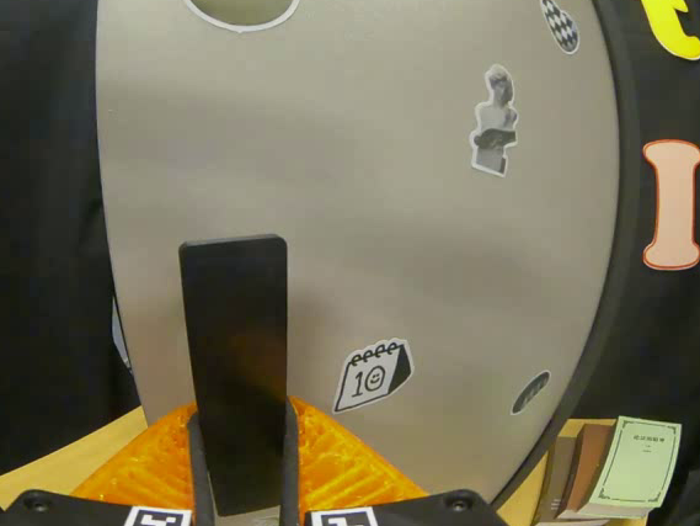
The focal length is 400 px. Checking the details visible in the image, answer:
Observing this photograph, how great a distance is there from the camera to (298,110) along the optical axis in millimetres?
124

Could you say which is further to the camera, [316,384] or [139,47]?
[316,384]

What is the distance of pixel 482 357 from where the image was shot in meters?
0.21

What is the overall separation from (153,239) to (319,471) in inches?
3.78

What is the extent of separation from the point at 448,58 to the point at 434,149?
0.05m

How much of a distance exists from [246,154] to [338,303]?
0.07 m

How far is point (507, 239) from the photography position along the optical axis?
18.7cm

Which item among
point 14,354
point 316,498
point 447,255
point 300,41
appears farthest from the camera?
point 14,354

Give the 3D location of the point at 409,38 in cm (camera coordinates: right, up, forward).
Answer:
(3.0, 10.0, 13.6)

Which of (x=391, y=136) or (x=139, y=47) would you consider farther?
(x=391, y=136)

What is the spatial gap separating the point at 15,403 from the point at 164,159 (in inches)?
30.88

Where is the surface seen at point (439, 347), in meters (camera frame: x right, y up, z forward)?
(0.046, -0.047, 0.188)

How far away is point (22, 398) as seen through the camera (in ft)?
1.72

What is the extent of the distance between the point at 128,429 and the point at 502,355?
380mm

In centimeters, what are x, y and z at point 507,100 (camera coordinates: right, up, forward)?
(8.2, 8.5, 16.6)

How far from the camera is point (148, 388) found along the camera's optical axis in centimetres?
12.6

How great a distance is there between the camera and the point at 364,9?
124mm

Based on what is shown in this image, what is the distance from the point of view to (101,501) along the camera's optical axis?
6.1 cm

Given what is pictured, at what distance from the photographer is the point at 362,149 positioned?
0.14 m

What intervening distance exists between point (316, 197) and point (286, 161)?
0.02 meters

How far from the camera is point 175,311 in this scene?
12.3 cm

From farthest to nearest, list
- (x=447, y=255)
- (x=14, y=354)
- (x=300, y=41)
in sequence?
(x=14, y=354) → (x=447, y=255) → (x=300, y=41)

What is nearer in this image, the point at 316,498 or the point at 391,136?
the point at 316,498
